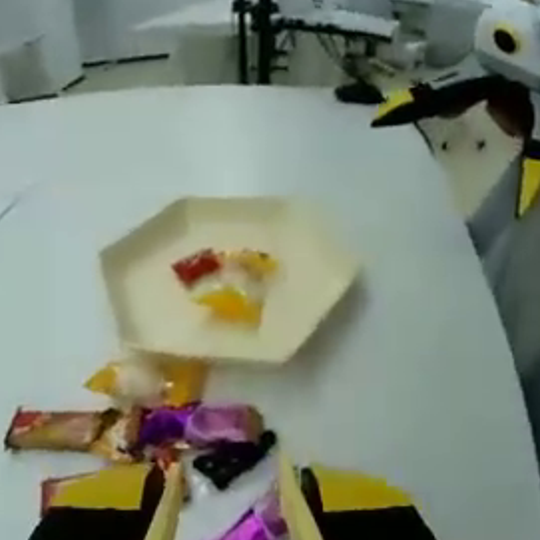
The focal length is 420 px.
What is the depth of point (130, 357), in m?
0.29
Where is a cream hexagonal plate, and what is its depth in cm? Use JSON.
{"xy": [158, 319], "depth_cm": 33.6}
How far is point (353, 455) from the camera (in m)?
0.24
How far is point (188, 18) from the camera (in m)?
2.08
